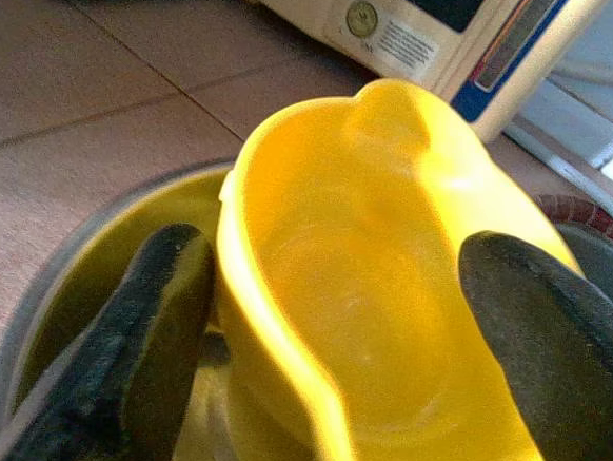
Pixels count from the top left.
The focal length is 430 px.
**Is the spot at pixel (433,245) or the spot at pixel (117,70) the nearer one?**
the spot at pixel (433,245)

**Is the cup at (378,258) or the spot at pixel (534,346) the nearer one?**
the spot at pixel (534,346)

**Is the spot at pixel (478,314) or the spot at pixel (431,133) the nearer one?**
the spot at pixel (478,314)

**How far is the spot at pixel (191,140) from me, looking through this camera? Roughly is fine.**
193 millimeters

**How far back from the lens is the spot at pixel (146,155)? Roughly is fine.**
178 millimeters

**Kindly provide the distance between the cup at (378,258) and the spot at pixel (431,133). Roughly is fine.**
46 millimeters

